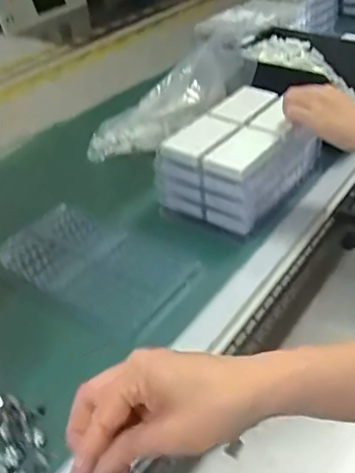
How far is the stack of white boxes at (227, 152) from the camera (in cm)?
70.5
